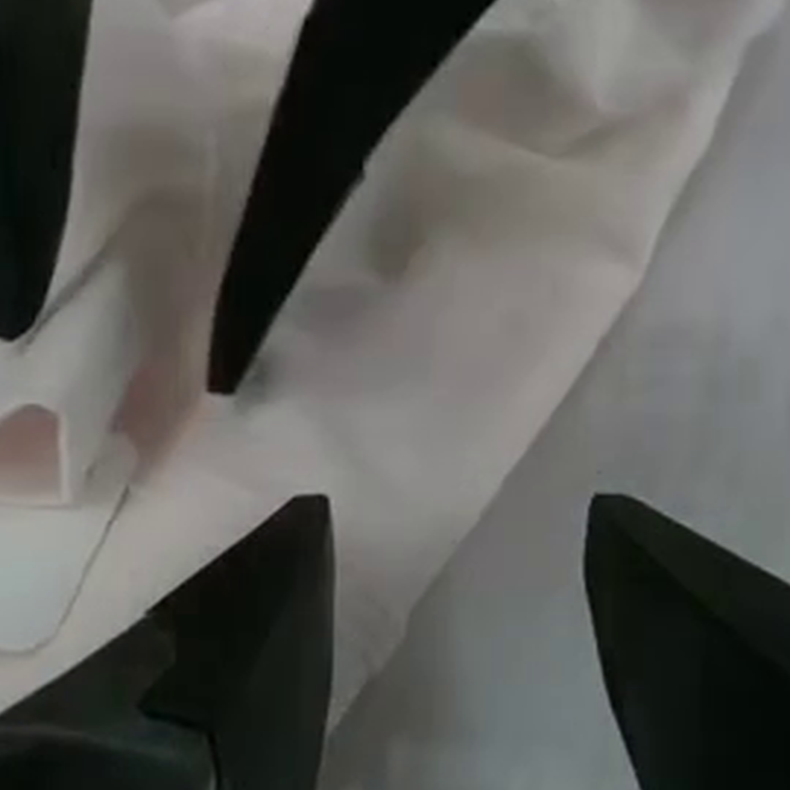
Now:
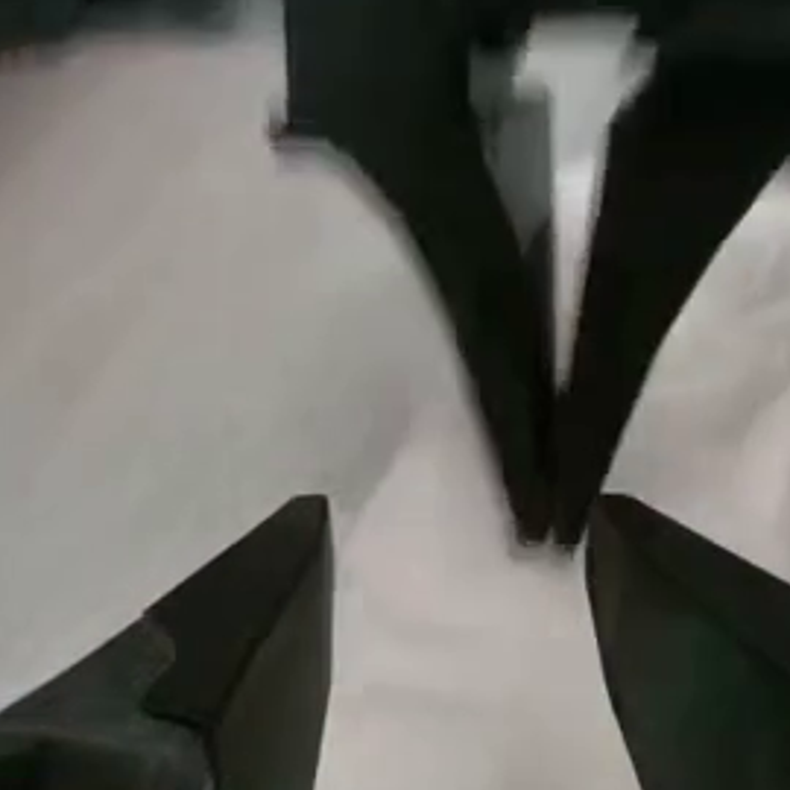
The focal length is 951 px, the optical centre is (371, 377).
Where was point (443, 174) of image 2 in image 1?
moved
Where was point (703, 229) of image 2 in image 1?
moved
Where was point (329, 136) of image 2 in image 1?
moved
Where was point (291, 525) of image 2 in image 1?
on the gripper
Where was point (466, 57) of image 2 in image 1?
moved
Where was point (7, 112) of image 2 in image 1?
out of view
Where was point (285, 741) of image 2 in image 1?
on the gripper
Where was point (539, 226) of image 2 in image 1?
moved
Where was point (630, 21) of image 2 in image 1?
moved
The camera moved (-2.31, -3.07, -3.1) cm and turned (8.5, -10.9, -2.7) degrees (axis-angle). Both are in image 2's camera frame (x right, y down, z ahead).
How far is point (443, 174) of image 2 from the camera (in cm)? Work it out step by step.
In image 1: it moved, so can't triangulate
Estimated depth ≈ 12.4 cm
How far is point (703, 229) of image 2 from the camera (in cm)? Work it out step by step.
In image 1: it moved, so can't triangulate
Estimated depth ≈ 12.1 cm
